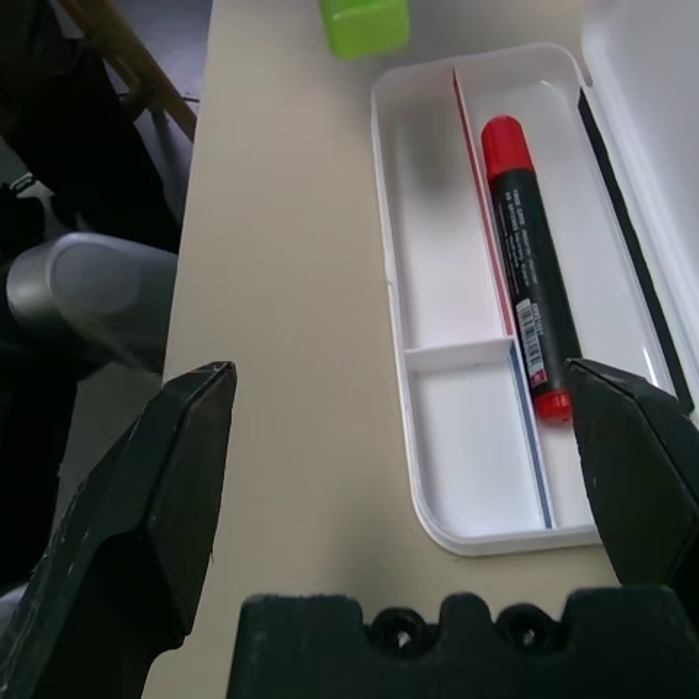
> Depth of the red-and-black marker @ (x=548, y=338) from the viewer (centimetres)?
about 17.8 cm
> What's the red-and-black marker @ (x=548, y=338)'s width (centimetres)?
about 1.7 cm
